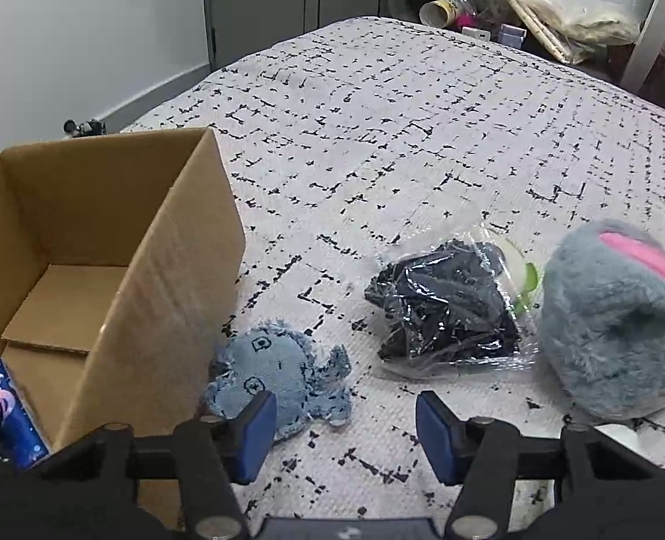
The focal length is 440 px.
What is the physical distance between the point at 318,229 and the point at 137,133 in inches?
5.10

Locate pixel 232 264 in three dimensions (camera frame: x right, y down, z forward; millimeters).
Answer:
(-51, -3, 218)

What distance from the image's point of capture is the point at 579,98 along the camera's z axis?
461 mm

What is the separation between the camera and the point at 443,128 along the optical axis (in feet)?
1.220

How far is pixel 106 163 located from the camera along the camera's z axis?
206 mm

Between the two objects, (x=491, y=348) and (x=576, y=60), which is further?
(x=576, y=60)

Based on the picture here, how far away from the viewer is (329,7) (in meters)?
1.187

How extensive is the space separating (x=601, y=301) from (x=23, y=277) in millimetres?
322

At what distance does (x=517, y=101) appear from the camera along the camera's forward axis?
43.3cm

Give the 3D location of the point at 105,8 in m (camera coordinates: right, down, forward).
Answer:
(-0.707, -0.821, 1.044)

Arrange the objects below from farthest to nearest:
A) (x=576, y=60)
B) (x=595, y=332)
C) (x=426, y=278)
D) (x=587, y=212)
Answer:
(x=576, y=60) → (x=587, y=212) → (x=426, y=278) → (x=595, y=332)

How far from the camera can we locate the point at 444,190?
305 millimetres

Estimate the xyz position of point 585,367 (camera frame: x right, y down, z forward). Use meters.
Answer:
(0.106, 0.040, 0.158)

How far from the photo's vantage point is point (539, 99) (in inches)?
17.52

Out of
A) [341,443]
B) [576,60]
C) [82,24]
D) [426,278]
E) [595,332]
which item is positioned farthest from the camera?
[82,24]

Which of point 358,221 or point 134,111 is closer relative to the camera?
point 358,221

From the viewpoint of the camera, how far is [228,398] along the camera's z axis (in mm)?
186

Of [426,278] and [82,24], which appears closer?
[426,278]

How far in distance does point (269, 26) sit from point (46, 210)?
53.92 inches

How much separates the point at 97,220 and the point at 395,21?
58.5 centimetres

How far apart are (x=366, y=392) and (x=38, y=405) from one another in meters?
0.176

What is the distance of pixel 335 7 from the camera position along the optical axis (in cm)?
117.4

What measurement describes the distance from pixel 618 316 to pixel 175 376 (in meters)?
0.177
